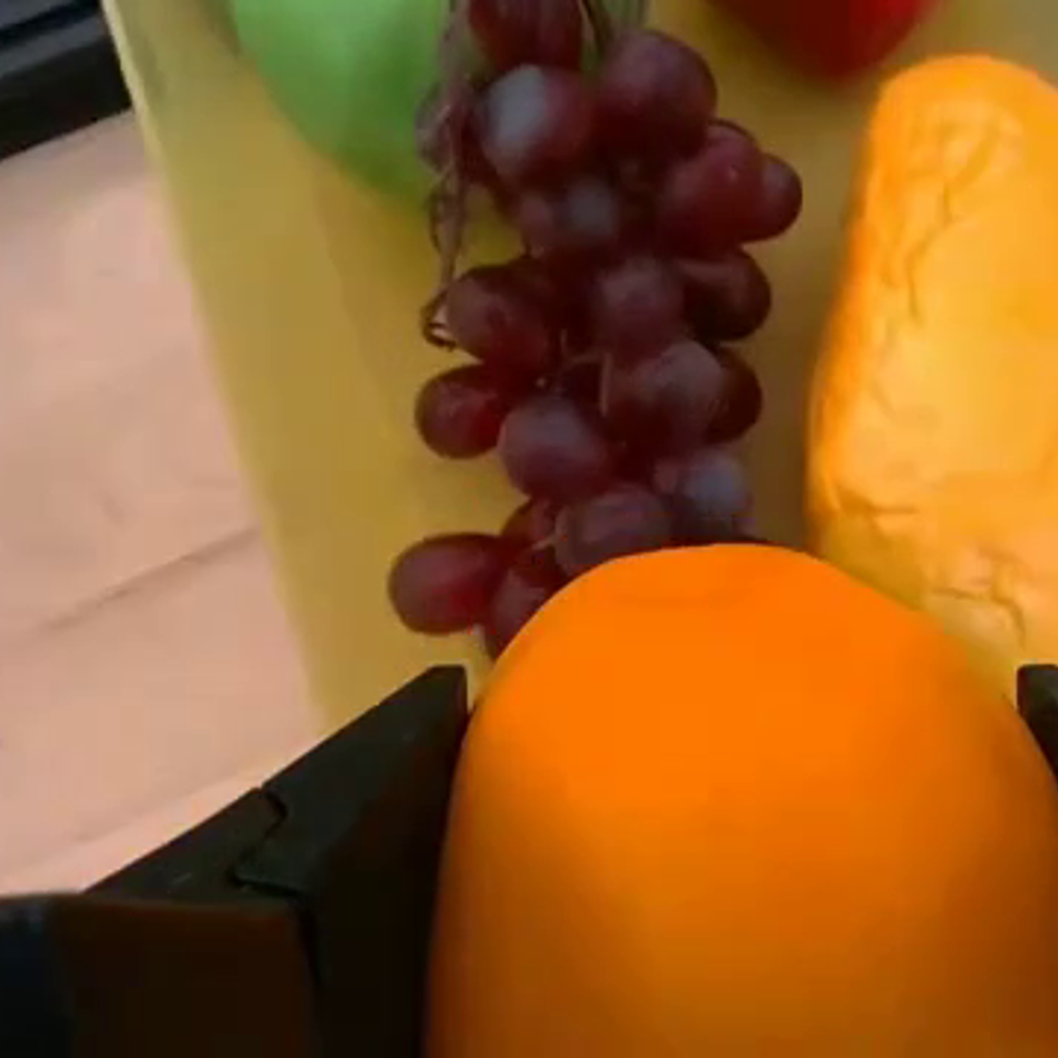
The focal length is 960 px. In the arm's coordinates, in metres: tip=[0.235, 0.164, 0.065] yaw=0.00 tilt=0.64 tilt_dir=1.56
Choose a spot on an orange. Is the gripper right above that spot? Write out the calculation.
Orange: pixel (768, 809)
Going straight down, the gripper lands at: (756, 705)
Error right in the picture: about -0.002 m
Error up in the picture: about -0.012 m
Picture right, in the arm's axes = (cos(yaw), sin(yaw)) = (cos(0.00), sin(0.00)) = (1.000, 0.000)
Picture up, in the arm's axes = (-sin(yaw), cos(yaw)) = (0.000, 1.000)
Move = error right * picture right + error up * picture up = -0.002 * (1.000, 0.000) + (-0.012) * (0.000, 1.000) = (-0.002, -0.012) m
Target = tip + move = (0.235, 0.164) + (-0.002, -0.012) = (0.233, 0.152) m
Distance to move = sqrt((-0.002)^2 + (-0.012)^2) = 0.012 m
Lined up (within 0.02 m)? 0.012 < 0.02, so yes
